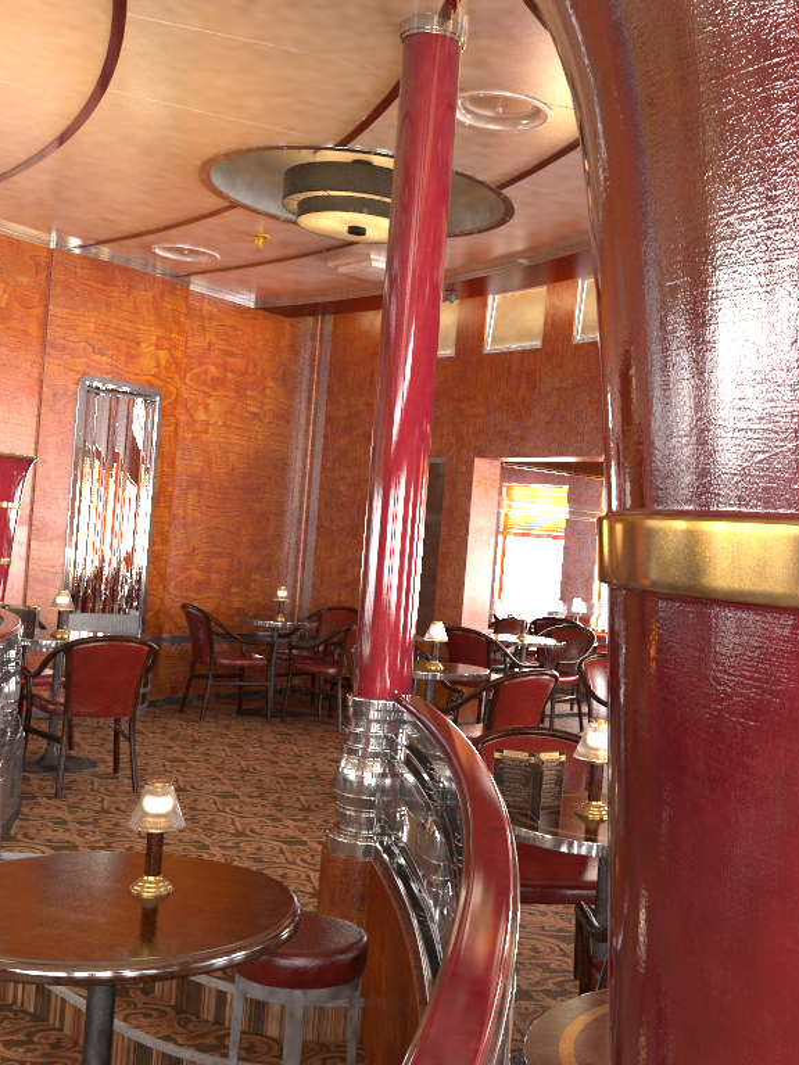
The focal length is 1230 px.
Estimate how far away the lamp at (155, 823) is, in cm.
283.0
